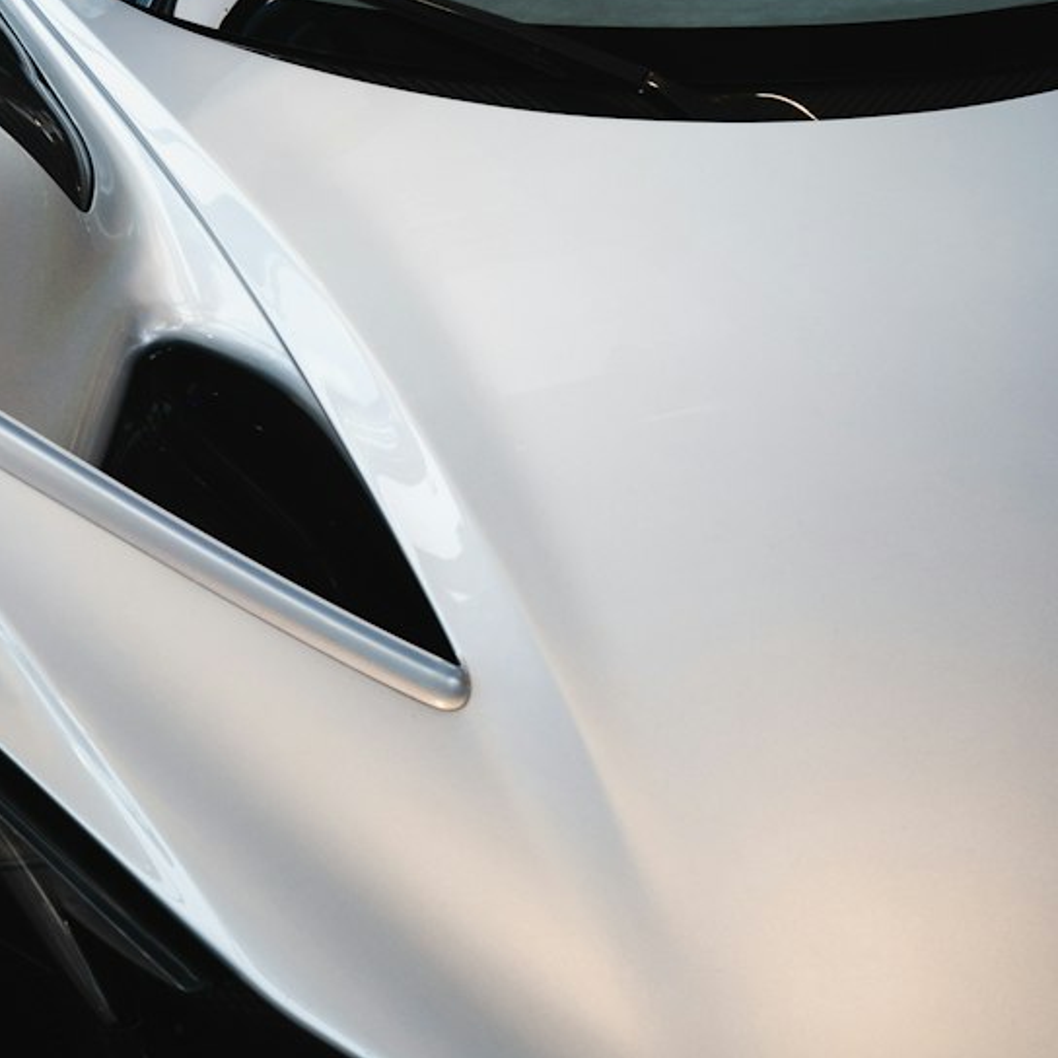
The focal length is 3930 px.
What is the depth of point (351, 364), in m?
3.202
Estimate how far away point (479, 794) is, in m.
2.874
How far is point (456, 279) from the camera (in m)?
3.259
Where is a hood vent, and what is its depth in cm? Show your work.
Position in the image: (263, 485)
Edges: (133, 370), (454, 650)
Span in pixels = √((454 - 133)² + (650 - 370)²) = 426 px
Actual span ≈ 34.0 cm
Distance = focal length · actual span / span in pixels = 3930 · 34.0 / 426 = 313.7 cm
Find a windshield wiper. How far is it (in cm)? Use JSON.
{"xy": [419, 14], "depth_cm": 355.6}
